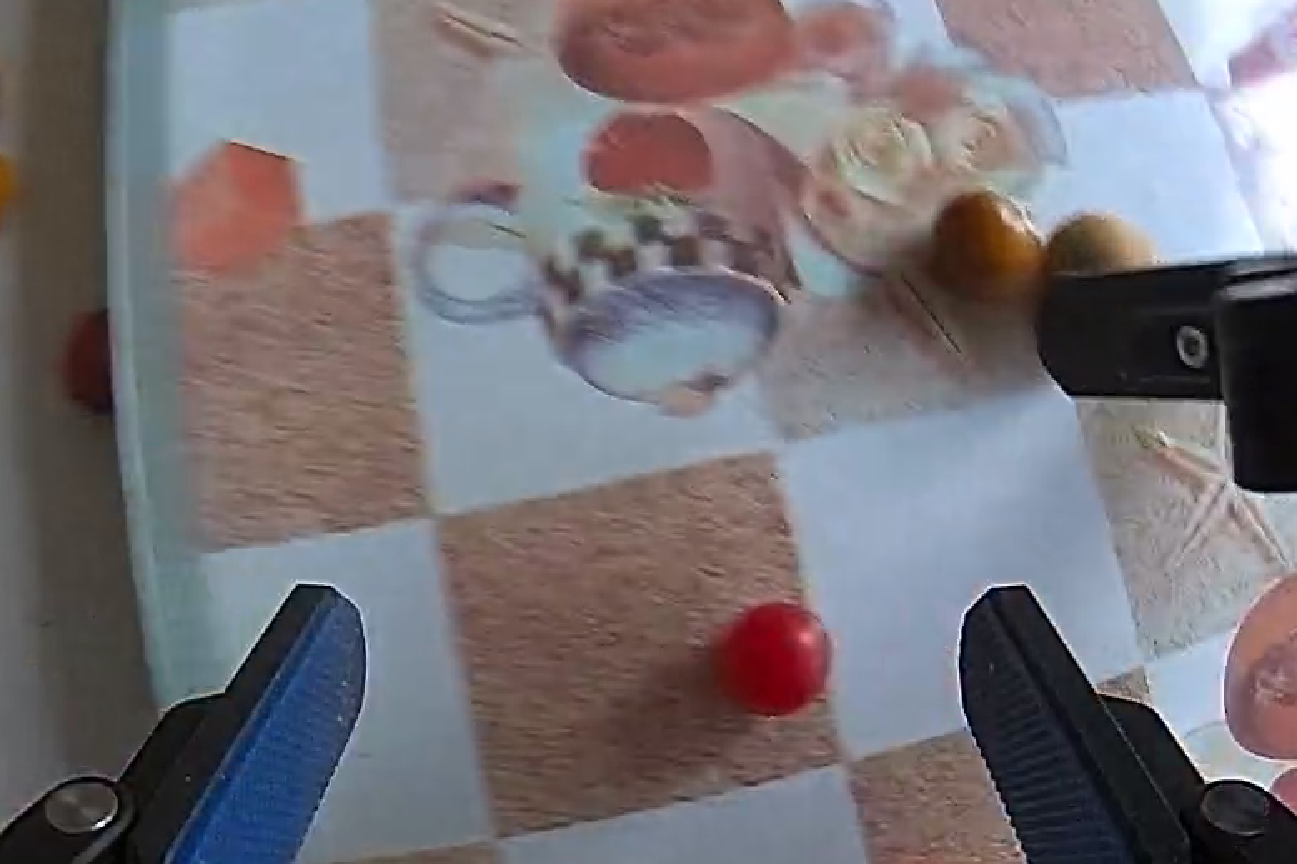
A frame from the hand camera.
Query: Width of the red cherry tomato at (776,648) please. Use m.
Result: I'd say 0.020 m.
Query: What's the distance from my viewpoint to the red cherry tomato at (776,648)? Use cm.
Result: 16.9 cm, roughly.
